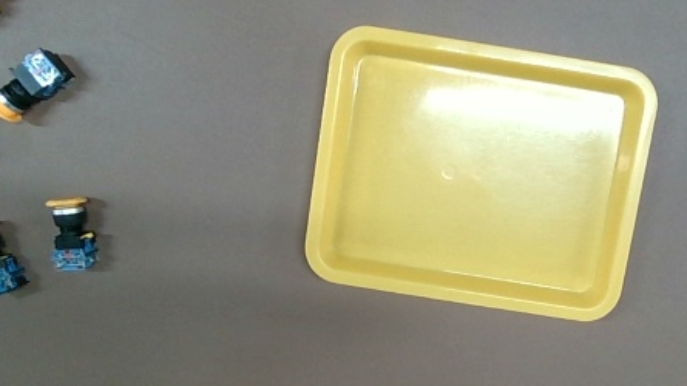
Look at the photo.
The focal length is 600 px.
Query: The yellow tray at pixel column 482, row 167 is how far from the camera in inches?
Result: 25.0 inches
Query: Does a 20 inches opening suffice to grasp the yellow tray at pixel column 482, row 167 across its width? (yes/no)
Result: Yes
